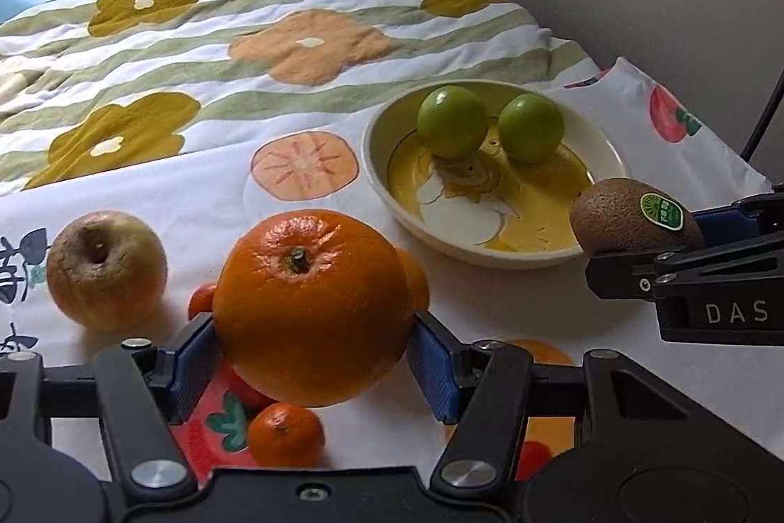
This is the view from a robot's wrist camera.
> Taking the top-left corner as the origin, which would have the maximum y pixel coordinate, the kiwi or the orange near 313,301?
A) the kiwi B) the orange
B
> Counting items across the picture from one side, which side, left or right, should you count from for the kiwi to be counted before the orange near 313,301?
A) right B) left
A
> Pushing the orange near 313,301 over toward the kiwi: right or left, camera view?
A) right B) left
A
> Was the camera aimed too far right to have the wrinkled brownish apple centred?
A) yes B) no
A
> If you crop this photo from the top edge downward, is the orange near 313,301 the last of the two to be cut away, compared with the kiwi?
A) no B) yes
B
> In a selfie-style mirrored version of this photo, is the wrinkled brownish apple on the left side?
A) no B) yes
A
